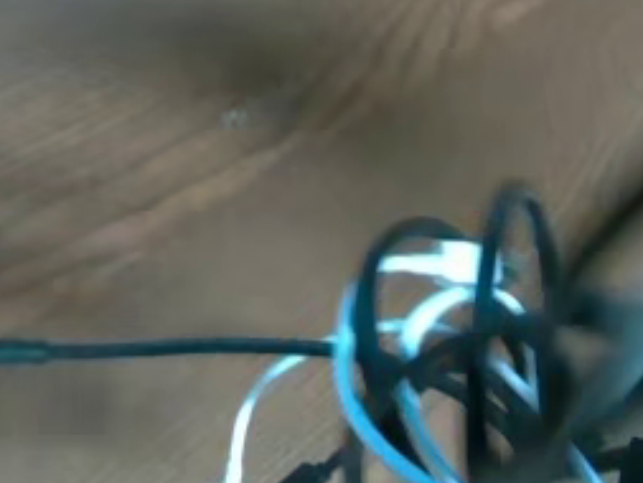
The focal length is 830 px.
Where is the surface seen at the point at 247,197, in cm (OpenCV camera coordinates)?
(-4.5, -2.7, 49.8)

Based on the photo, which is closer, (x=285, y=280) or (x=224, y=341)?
(x=224, y=341)

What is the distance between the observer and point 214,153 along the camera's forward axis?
50.4 centimetres

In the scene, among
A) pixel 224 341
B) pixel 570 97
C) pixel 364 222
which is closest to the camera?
pixel 224 341

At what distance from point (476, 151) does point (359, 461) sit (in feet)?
0.823

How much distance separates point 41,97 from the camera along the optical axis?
0.477 metres

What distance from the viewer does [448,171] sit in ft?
1.875

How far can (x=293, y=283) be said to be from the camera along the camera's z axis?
48.1 cm

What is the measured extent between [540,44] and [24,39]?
1.356ft

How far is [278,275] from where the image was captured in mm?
480

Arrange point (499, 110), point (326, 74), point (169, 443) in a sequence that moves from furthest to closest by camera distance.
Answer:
1. point (499, 110)
2. point (326, 74)
3. point (169, 443)

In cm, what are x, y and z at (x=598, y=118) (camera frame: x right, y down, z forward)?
(22.3, -10.0, 66.4)

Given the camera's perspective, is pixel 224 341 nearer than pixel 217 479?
No

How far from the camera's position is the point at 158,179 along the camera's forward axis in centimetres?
48.0

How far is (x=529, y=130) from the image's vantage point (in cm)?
62.5

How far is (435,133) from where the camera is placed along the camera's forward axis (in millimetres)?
585

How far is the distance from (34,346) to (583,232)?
0.380m

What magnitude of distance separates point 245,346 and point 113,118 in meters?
0.159

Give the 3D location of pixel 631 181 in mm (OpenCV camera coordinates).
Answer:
(238, -47, 639)

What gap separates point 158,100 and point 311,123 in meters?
0.102

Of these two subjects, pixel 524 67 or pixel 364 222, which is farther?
pixel 524 67

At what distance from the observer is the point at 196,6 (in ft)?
1.833

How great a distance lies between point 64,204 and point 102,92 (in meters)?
0.084
